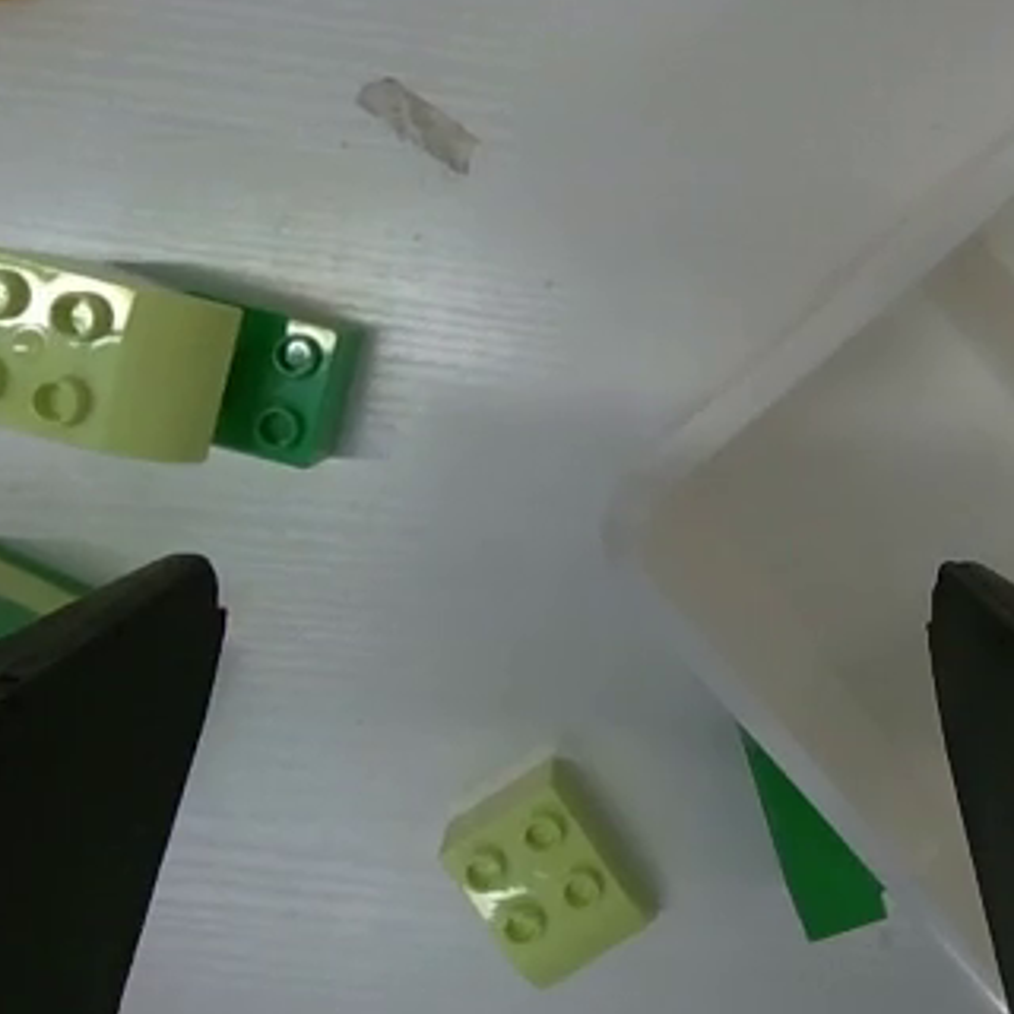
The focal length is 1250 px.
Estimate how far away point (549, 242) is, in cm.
29.4
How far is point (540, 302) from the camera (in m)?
0.295
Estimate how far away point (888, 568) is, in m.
0.300
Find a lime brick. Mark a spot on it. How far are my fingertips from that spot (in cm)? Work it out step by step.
Where the fingertips would meet: pixel (568, 588), depth ≈ 14.9 cm
Lime brick: pixel (530, 850), depth ≈ 28.5 cm
Forward = object depth − fingertip depth = 28.5 − 14.9 = 13.6 cm
Right of the fingertips ≈ -1.4 cm
Down from the fingertips ≈ 7.8 cm
Straight-line distance = √(forward² + right² + down²) = √(13.6² + (-1.4)² + 7.8²) = 15.7 cm
